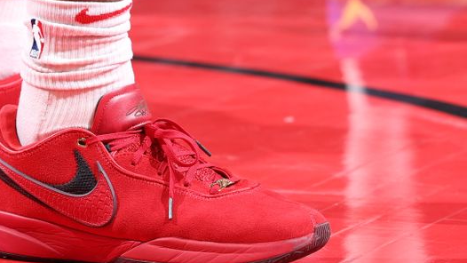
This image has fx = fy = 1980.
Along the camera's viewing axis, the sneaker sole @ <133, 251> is 6 ft out.
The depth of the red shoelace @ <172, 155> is 6 ft.
